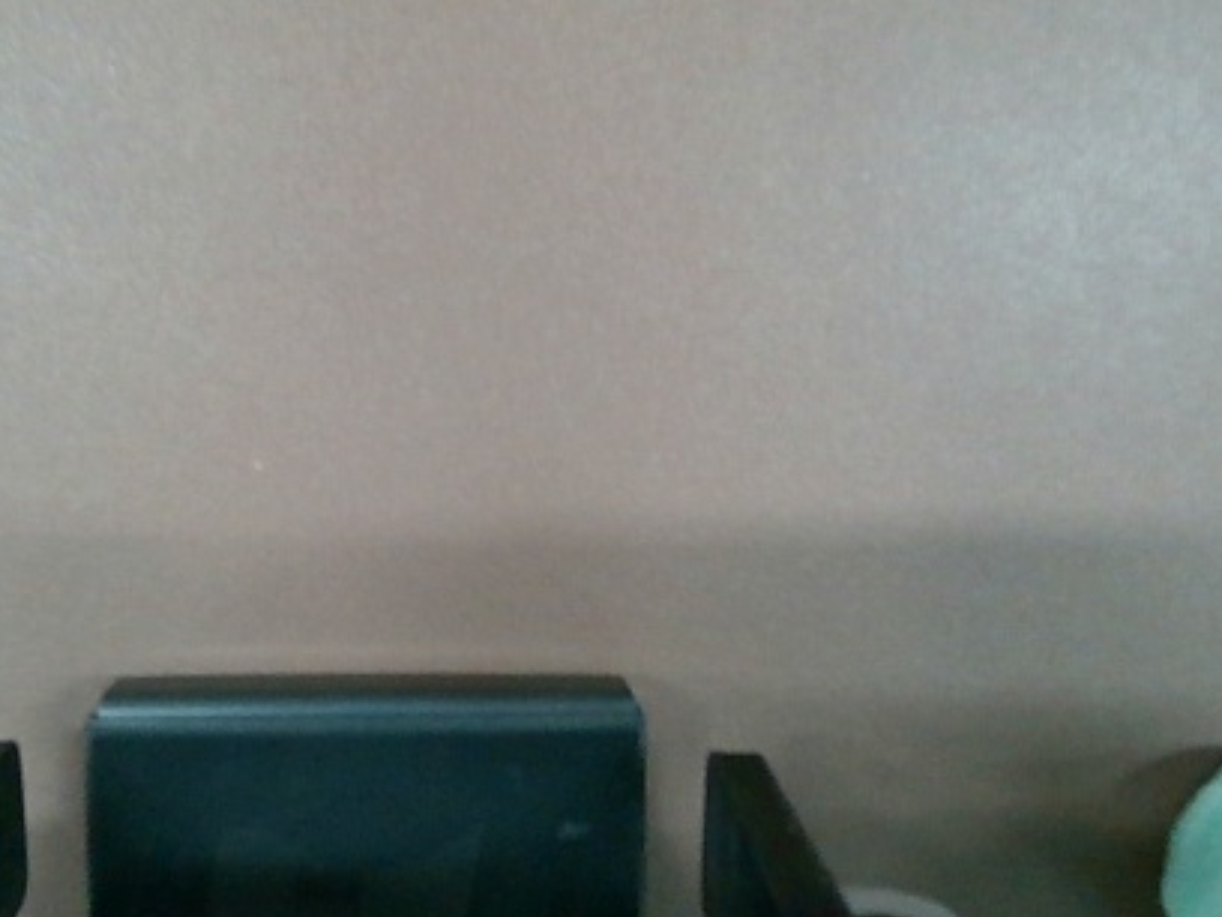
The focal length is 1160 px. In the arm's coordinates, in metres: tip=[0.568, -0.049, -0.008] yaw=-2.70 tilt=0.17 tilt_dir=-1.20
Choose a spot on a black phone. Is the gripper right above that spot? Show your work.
Black phone: at (363, 864)
Going straight down, the gripper lands at: (374, 780)
Error right in the picture ~ 0.000 m
Error up in the picture ~ -0.007 m
Picture right, in the arm's axes = (cos(yaw), sin(yaw)) = (cos(-2.70), sin(-2.70)) = (-0.904, -0.427)
Picture up, in the arm's axes = (-sin(yaw), cos(yaw)) = (0.427, -0.904)
Move = error right * picture right + error up * picture up = 0.000 * (-0.904, -0.427) + (-0.007) * (0.427, -0.904) = (-0.003, 0.006) m
Target = tip + move = (0.568, -0.049) + (-0.003, 0.006) = (0.565, -0.043) m
Distance to move = sqrt((-0.003)**2 + 0.006**2) = 0.007 m
Lined up (within 0.02 m)? 0.007 < 0.02, so yes
